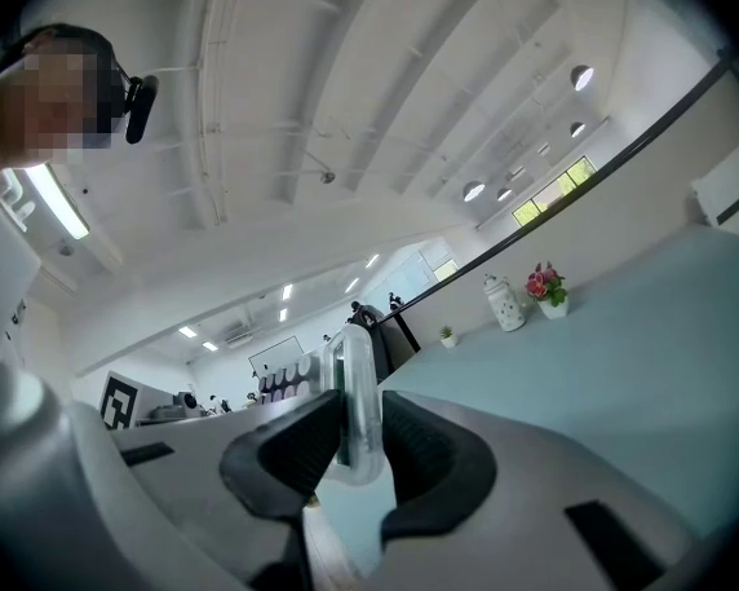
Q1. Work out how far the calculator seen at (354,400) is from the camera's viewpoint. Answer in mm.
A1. 101

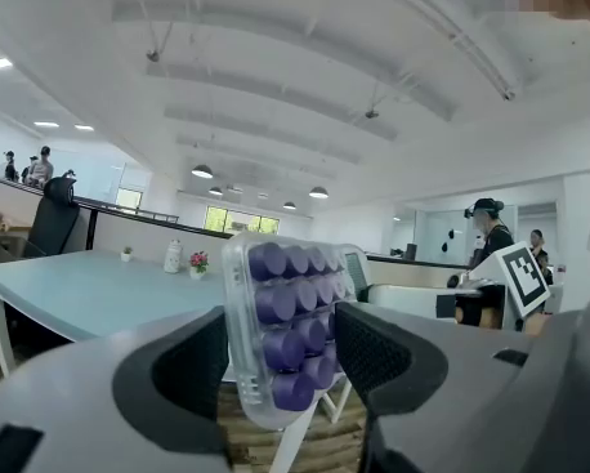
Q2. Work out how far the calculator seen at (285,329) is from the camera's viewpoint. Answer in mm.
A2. 86

